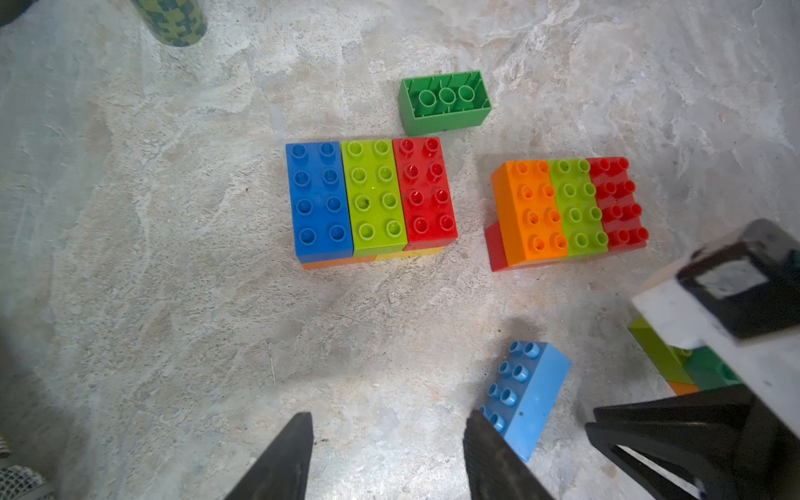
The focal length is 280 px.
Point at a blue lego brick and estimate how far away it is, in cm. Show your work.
Location: (321, 214)
Endpoints: (292, 204), (346, 198)
Size in pixels = √((346 - 292)² + (204 - 198)²) = 54 px
Real size ≈ 2.9 cm
Depth = focal length · real size / size in pixels = 280 · 2.9 / 54 = 15.0 cm
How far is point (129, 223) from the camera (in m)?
0.17
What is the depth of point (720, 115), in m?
0.28
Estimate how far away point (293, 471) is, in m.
0.07
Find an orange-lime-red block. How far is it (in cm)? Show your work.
Location: (529, 214)
Endpoints: (520, 160), (538, 260)
Size in pixels = √((538 - 520)² + (260 - 160)²) = 102 px
Real size ≈ 6.2 cm
Depth = focal length · real size / size in pixels = 280 · 6.2 / 102 = 17.0 cm
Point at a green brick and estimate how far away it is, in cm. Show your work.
Location: (368, 157)
Endpoints: (348, 199), (399, 193)
Size in pixels = √((399 - 348)² + (199 - 193)²) = 51 px
Real size ≈ 3.0 cm
Depth = focal length · real size / size in pixels = 280 · 3.0 / 51 = 16.5 cm
